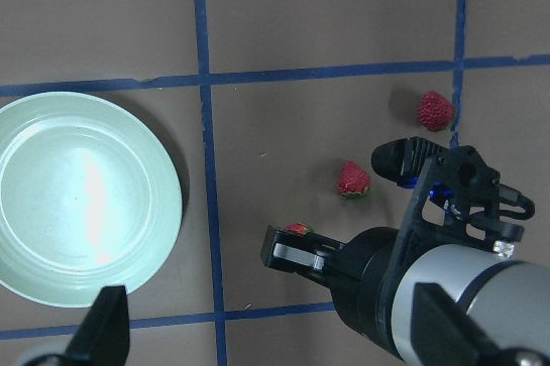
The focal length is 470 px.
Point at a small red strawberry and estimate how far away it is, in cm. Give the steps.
Pixel: (436, 113)
Opposite edges: (421, 101), (449, 124)
Apparent span = sqrt((449 - 421)^2 + (124 - 101)^2) = 36 px
Actual span ≈ 3.3 cm
Distance from the camera = focal length * actual span / apparent span = 470 * 3.3 / 36 = 43.1 cm
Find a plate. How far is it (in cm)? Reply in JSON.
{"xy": [69, 199], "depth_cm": 44.1}
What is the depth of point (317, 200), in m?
0.465
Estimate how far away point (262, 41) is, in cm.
42.7
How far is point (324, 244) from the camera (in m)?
0.348
